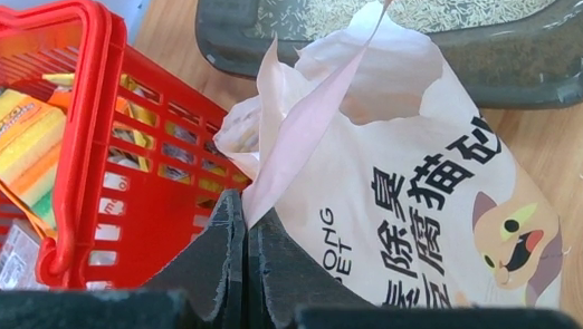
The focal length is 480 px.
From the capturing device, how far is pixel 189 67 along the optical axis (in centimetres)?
53.9

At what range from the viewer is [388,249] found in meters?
0.187

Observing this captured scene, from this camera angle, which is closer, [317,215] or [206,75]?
[317,215]

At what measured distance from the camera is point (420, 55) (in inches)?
7.83

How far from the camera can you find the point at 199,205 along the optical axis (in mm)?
375

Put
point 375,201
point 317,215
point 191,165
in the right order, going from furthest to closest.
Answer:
point 191,165
point 375,201
point 317,215

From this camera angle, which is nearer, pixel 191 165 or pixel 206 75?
pixel 191 165

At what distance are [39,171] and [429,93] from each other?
0.997 ft

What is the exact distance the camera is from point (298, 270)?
0.300 feet

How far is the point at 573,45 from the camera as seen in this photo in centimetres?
27.6

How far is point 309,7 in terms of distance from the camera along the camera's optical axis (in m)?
0.469

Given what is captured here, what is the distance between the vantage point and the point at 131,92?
0.290 meters

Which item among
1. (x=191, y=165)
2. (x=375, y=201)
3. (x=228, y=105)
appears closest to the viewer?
(x=375, y=201)

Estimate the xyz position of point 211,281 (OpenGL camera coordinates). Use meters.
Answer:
(-0.014, -0.020, -0.083)

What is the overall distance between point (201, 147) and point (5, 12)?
0.164 meters

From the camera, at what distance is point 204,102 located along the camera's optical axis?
371mm

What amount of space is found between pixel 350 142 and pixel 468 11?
0.272 meters

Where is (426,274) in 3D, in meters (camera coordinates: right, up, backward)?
(0.055, -0.045, -0.205)

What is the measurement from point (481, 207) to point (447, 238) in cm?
2.8

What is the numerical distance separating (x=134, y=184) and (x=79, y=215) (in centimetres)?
5.8

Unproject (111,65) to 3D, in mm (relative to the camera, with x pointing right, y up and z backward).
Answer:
(-103, 57, -265)

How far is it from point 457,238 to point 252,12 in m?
0.272
